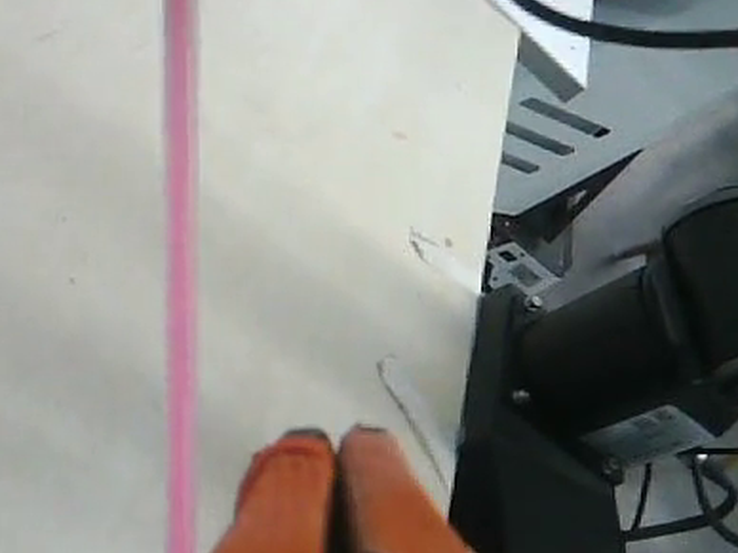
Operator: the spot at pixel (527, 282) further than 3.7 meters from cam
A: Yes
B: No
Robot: B
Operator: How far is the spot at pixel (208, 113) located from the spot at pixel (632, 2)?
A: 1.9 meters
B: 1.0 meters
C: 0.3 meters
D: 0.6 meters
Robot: B
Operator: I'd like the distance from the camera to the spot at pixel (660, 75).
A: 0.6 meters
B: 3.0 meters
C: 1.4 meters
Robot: C
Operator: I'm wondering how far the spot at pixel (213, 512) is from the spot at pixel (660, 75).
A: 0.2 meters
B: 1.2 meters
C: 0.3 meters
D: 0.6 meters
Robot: B
